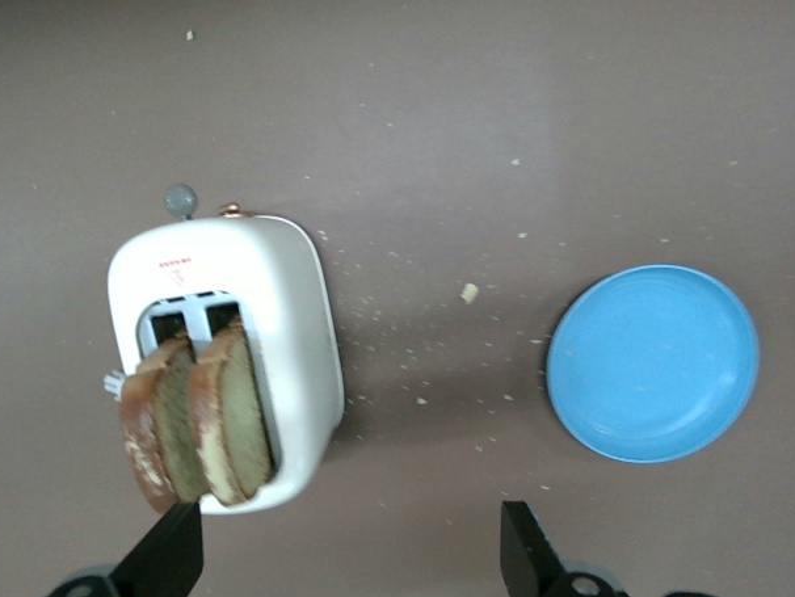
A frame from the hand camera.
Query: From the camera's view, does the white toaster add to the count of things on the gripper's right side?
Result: no
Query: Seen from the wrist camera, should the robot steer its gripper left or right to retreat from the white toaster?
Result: right
